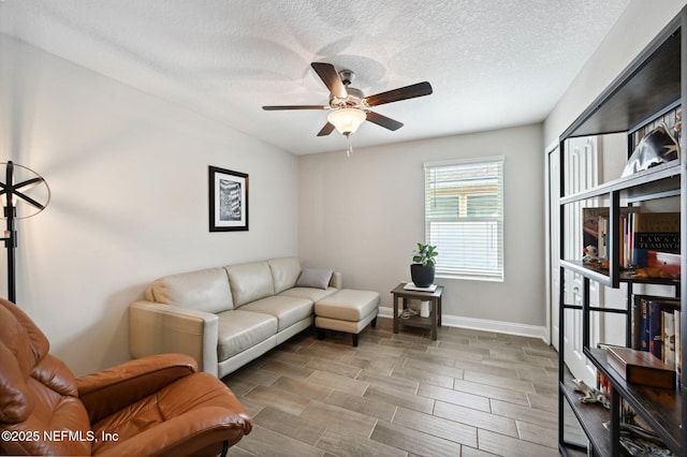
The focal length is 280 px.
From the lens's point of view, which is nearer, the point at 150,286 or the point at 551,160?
the point at 150,286

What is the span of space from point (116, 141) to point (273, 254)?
7.84 feet

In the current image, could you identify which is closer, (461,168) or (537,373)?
(537,373)

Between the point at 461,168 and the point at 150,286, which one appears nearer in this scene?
the point at 150,286

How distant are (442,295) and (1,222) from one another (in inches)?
167

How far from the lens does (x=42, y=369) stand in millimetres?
1298

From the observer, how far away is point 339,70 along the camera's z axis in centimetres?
217

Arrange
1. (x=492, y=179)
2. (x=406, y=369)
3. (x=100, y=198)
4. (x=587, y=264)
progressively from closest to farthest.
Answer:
(x=587, y=264) < (x=100, y=198) < (x=406, y=369) < (x=492, y=179)

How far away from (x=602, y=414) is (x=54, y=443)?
7.52 feet

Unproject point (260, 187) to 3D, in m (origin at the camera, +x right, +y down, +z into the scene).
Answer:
(-1.21, -0.60, 4.04)

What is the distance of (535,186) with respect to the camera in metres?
3.43

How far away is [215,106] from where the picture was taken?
2.91m

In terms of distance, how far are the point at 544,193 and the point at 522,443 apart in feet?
8.74

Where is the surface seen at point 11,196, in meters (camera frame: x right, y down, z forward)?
(-2.06, -0.20, 1.72)

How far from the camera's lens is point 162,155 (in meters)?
2.76

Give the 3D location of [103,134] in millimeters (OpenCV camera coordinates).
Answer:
(-2001, -783, 2314)

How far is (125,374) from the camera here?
1525 mm

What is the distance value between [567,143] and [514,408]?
2324 mm

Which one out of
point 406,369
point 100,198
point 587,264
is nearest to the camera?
point 587,264

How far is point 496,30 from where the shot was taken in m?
1.78

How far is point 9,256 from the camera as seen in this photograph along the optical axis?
1.71m

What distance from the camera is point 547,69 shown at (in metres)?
2.22

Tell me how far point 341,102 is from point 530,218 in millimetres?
2820
